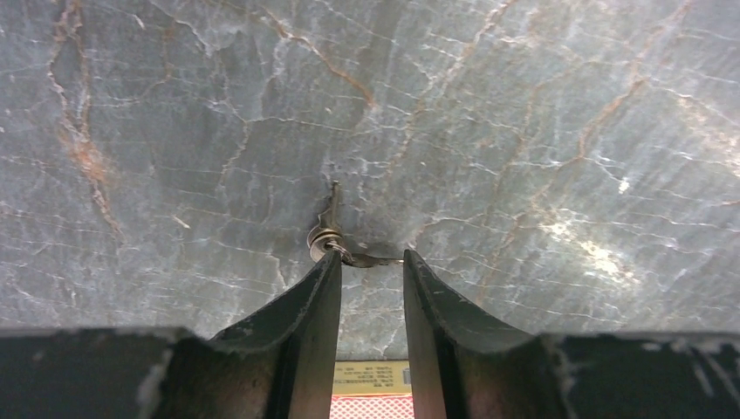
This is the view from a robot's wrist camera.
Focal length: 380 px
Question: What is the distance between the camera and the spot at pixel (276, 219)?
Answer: ~14.9 centimeters

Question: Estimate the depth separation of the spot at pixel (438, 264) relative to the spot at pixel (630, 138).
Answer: ~2.7 centimeters

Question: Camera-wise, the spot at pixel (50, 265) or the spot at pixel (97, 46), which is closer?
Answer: the spot at pixel (97, 46)

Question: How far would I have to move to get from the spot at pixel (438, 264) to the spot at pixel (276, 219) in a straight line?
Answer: ~7.1 centimeters

